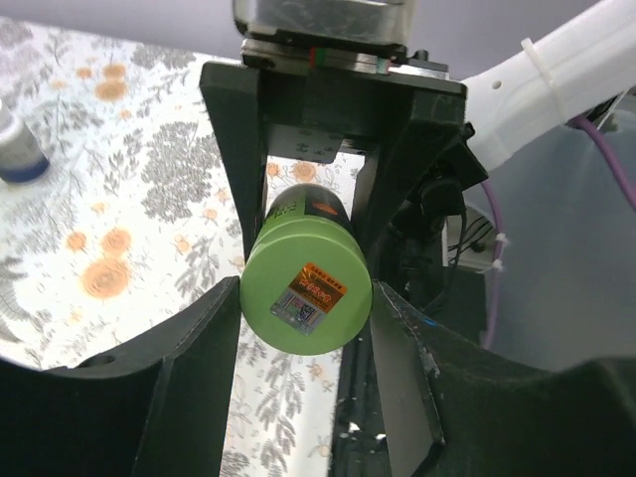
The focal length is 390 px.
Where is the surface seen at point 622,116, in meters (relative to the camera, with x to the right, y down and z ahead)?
(0.473, -0.190, 0.583)

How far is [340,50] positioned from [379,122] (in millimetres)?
37

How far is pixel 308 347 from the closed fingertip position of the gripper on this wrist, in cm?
2.2

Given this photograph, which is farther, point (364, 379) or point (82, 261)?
point (82, 261)

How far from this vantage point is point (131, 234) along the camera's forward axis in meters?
0.40

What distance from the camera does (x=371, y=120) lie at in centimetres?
16.8

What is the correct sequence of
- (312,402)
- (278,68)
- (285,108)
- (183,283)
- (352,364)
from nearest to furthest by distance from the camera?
(278,68), (285,108), (312,402), (352,364), (183,283)

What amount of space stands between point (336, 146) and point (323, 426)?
23.5 cm

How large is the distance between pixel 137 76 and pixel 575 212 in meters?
0.60

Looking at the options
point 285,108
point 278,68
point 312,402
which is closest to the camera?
point 278,68

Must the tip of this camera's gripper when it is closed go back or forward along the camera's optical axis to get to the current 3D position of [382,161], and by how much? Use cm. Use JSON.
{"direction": "forward", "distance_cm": 2.1}

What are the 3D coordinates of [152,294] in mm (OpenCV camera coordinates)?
(-149, 50, 368)

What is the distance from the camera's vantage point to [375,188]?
0.583ft

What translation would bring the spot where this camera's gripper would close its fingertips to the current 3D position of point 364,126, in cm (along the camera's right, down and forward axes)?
(2.5, -6.9, 2.4)

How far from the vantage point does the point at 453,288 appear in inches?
15.78

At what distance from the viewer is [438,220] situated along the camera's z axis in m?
0.39

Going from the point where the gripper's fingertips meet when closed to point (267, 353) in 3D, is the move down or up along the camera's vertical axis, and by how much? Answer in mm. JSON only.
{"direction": "down", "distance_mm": 82}

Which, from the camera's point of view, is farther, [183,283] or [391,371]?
[183,283]

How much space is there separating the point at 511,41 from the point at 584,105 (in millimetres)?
327

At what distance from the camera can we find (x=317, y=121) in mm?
175

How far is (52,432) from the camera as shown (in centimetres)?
4.6

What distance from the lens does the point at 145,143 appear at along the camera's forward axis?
467 millimetres

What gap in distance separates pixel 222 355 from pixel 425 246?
338mm

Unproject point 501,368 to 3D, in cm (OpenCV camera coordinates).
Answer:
(3.4, 2.2, 6.8)

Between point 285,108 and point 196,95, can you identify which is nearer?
point 285,108

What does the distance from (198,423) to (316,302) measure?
0.06 metres

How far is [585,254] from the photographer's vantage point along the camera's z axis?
1.447 feet
